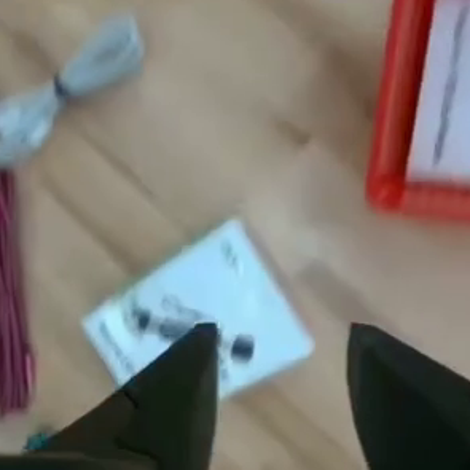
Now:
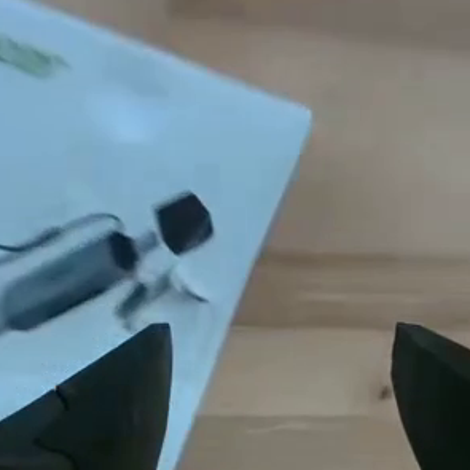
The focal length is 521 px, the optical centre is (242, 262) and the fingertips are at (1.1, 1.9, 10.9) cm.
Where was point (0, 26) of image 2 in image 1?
[235, 249]
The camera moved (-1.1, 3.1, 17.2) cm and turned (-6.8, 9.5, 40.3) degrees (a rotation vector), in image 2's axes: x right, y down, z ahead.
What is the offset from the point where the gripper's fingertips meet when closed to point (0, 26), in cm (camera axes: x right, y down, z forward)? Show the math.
In image 1: (235, 249)
Lens distortion: small
Corrected for the turn = (235, 249) rotated by (6.8, -9.5, -40.3) degrees = (126, 228)
Disparity in y = 228 - 26 = 202 px
Pixels from centre = 228 - 262 = -34 px
Depth = (focal length * move down - pixels from centre * move ahead) / disparity = (521 * 3.1 - (-34) * 17.2) / 202 = (1615.1 - (-584.8)) / 202 = 2199.9 / 202 = 10.9 cm
Right of the camera = (x - centre x) * depth / focal length = (0 - 242) * 10.9 / 521 = -5.1 cm
Down from the camera = (y - centre y) * depth / focal length = (26 - 262) * 10.9 / 521 = -4.9 cm
Offset = (right, down, depth) - fingertips = (-5.1, -4.9, 10.9) - (1.1, 1.9, 10.9) = (-6.2, -6.8, 0.0) cm
Is that point where the fingertips would close? no
